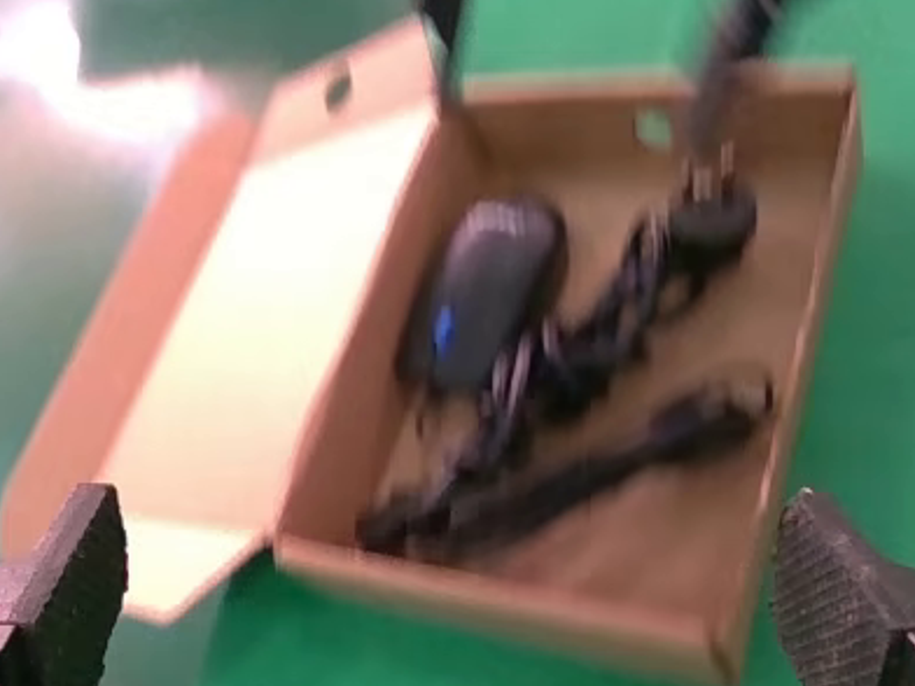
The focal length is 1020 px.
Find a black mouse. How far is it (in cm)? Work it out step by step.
Pixel: (489, 288)
Edge pixels: (435, 394), (536, 200)
Apparent size = sqrt((536 - 435)^2 + (394 - 200)^2) = 219 px
Actual size ≈ 10.0 cm
Depth = focal length * actual size / apparent size = 1020 * 10.0 / 219 = 46.6 cm
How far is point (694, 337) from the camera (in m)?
0.432
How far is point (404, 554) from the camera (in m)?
0.446
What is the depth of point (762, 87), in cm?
42.0
